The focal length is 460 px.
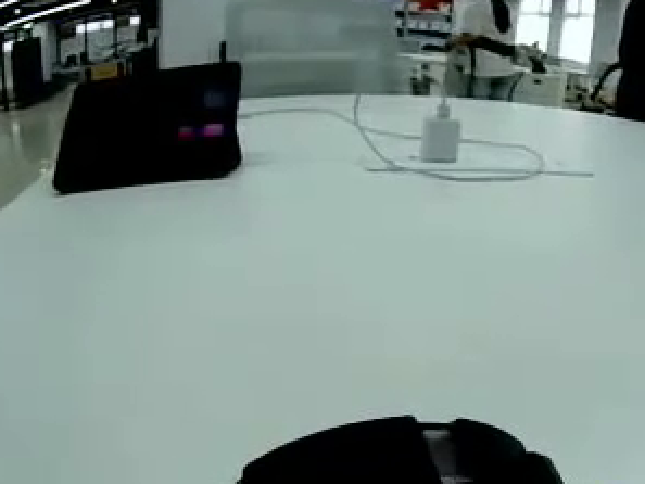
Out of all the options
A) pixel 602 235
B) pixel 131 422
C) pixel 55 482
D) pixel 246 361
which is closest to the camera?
pixel 55 482

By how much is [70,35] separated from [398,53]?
227.49 inches

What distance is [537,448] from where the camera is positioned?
0.546 ft

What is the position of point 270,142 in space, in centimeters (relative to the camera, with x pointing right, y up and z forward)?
(-7.9, 14.6, 66.5)

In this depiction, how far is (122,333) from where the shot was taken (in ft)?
0.838

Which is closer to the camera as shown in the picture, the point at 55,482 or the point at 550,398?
the point at 55,482

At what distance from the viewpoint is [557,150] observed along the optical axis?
660 millimetres

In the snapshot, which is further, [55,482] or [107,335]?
[107,335]

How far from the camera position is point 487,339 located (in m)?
0.238

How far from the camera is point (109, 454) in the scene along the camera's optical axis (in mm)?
174

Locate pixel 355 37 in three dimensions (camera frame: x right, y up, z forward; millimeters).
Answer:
(68, 553, 1159)

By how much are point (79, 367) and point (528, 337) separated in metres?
0.257

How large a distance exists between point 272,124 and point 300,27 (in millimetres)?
514

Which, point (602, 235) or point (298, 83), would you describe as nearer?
point (602, 235)

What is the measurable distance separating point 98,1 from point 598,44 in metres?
6.778

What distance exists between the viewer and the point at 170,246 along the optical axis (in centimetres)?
35.6

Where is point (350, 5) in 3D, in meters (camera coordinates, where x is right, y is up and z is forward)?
(0.050, 0.648, 1.141)

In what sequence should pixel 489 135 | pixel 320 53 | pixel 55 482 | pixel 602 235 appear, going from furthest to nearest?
pixel 320 53, pixel 489 135, pixel 602 235, pixel 55 482

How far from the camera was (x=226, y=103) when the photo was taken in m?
0.513

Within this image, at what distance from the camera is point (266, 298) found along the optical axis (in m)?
0.284

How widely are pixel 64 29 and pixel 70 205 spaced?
6.304m

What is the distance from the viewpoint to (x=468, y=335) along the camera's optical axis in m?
0.242

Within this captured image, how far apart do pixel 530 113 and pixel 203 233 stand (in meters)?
0.905
